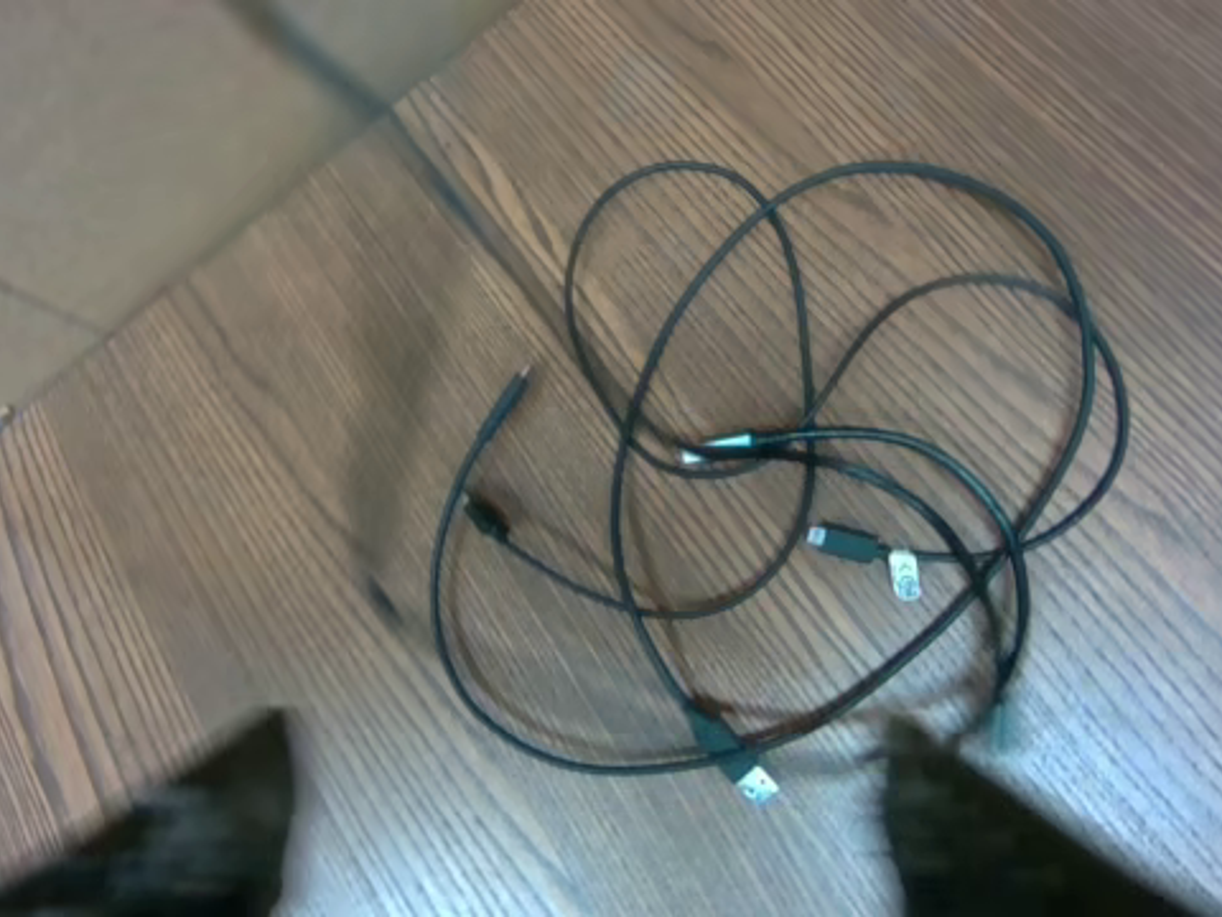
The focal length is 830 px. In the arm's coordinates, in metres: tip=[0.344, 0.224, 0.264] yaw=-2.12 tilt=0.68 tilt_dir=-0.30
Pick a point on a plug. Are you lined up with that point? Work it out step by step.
Plug: at (714, 737)
Going straight down, the gripper lands at: (712, 664)
Offset right in the image ≈ 0.000 m
Offset up in the image ≈ -0.029 m
Image right, in the arm's axes = (cos(yaw), sin(yaw)) = (cos(-2.12), sin(-2.12)) = (-0.522, -0.853)
Image up, in the arm's axes = (-sin(yaw), cos(yaw)) = (0.853, -0.522)
Move = offset right × image right + offset up × image up = 0.000 × (-0.522, -0.853) + (-0.029) × (0.853, -0.522) = (-0.025, 0.015) m
New position = tip + move = (0.344, 0.224) + (-0.025, 0.015) = (0.319, 0.239) m
Length of the move = √((-0.025)² + 0.015²) = 0.029 m
Lined up (within 0.02 m)? 0.029 ≥ 0.02, so no
